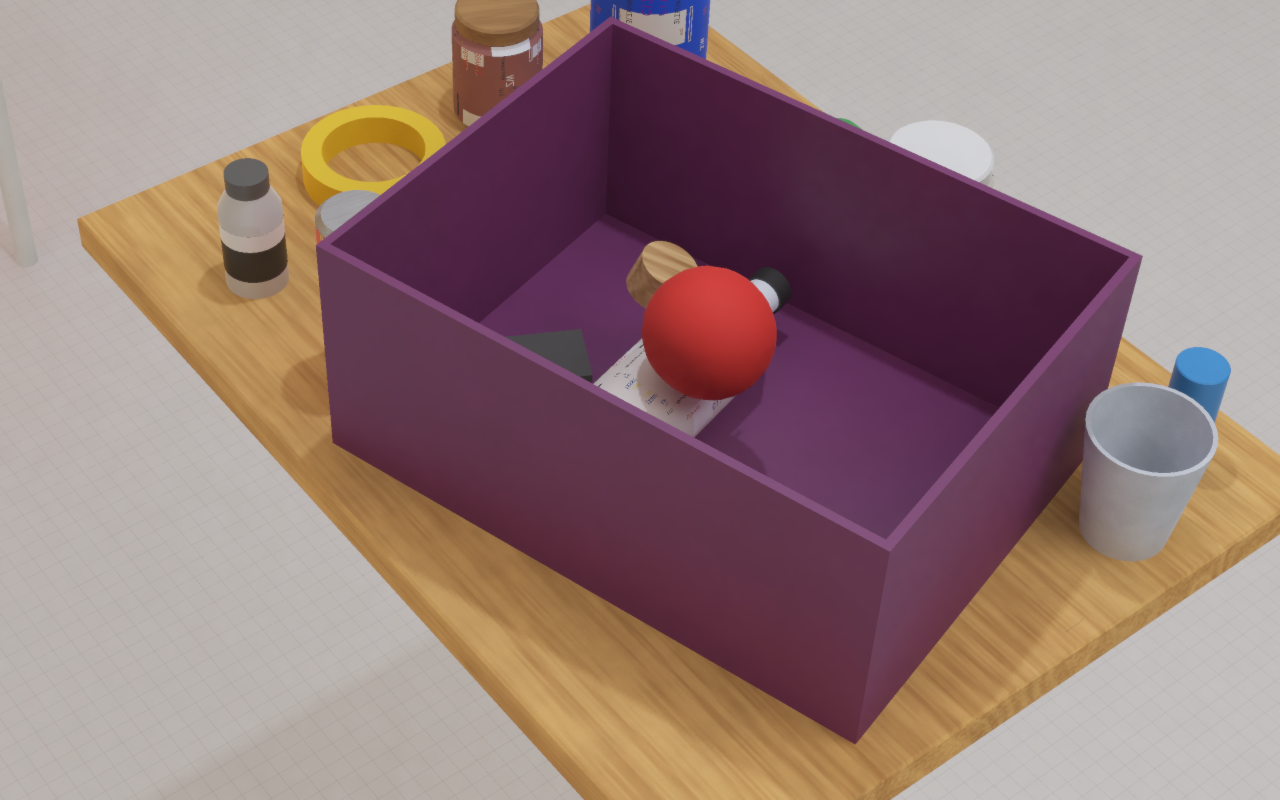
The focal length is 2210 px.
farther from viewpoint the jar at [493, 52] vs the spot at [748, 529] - the jar at [493, 52]
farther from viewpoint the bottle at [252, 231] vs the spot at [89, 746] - the spot at [89, 746]
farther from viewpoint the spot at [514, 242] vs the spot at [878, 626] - the spot at [514, 242]
